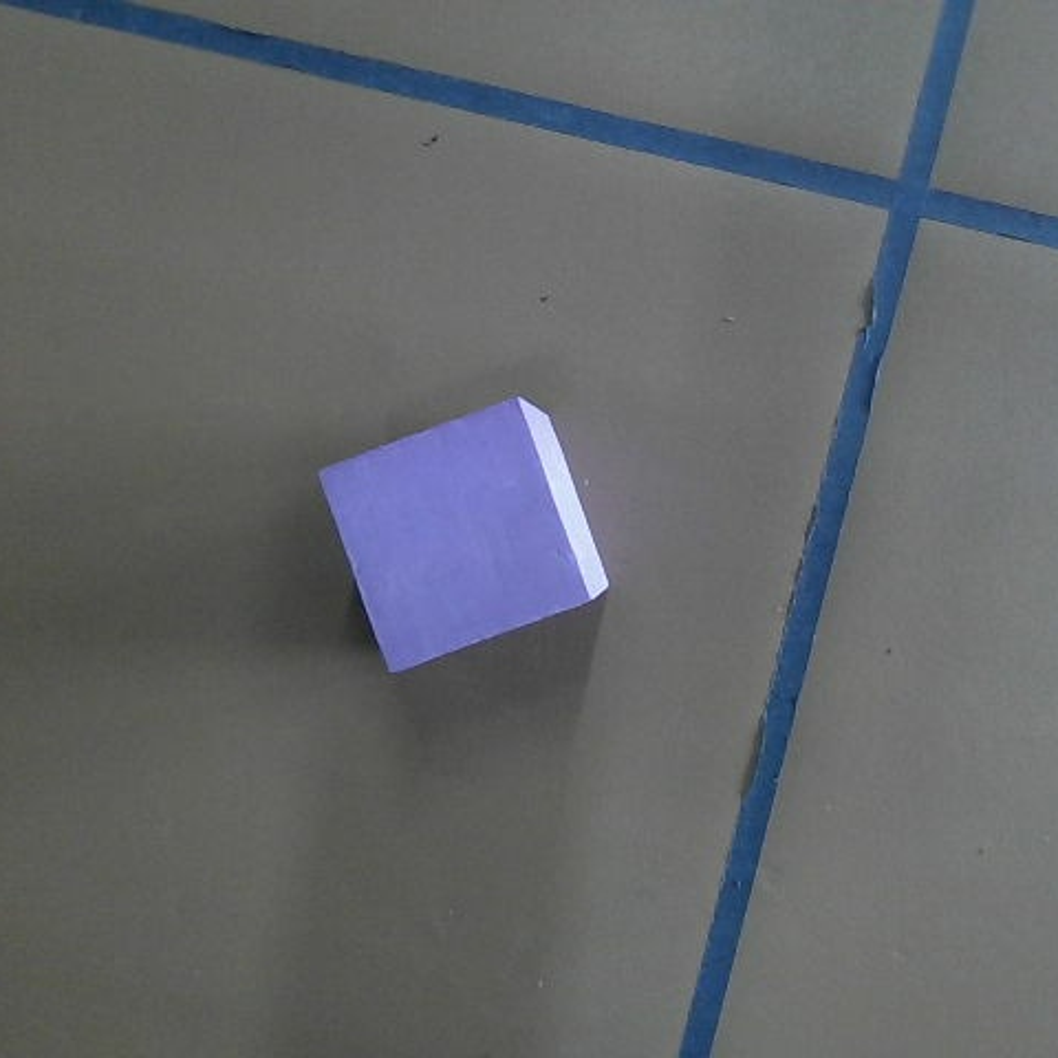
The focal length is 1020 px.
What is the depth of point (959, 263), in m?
0.334
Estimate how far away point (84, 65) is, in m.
0.343
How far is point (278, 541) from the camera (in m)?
0.342
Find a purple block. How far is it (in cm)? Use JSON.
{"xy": [463, 527], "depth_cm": 27.8}
